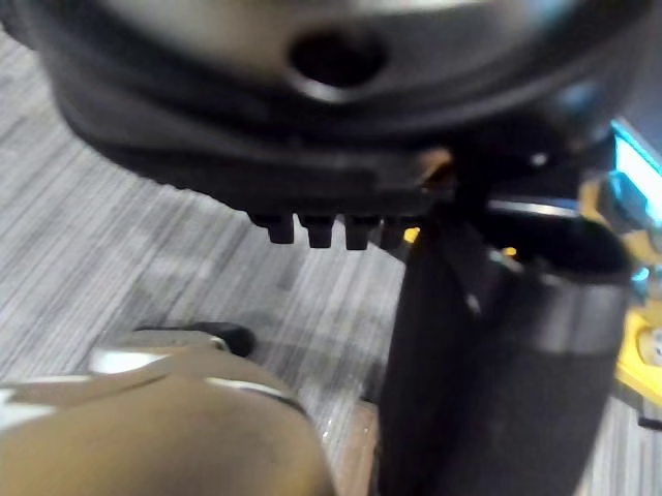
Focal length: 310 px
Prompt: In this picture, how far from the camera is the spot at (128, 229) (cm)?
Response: About 56.5 centimetres.

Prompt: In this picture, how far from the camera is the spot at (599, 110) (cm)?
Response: About 4.8 centimetres.

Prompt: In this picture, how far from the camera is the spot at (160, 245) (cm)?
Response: About 57.5 centimetres.

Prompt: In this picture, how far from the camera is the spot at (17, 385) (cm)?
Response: About 12.2 centimetres.

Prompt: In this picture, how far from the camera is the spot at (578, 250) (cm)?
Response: About 4.7 centimetres.

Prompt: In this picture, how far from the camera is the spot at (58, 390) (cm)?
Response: About 11.5 centimetres.

